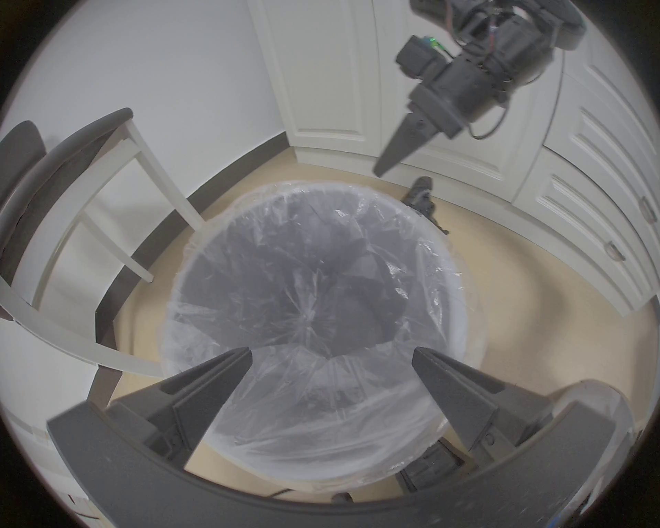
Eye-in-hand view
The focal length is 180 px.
Q: depth from camera for point (177, 305)
A: Its depth is about 4.9 in.
Q: Need depth of point (418, 359) from the camera.
A: It's about 3.3 in away.
Q: Given point (459, 251) and point (220, 170), return the one closer to the camera.
A: Point (459, 251) is closest.
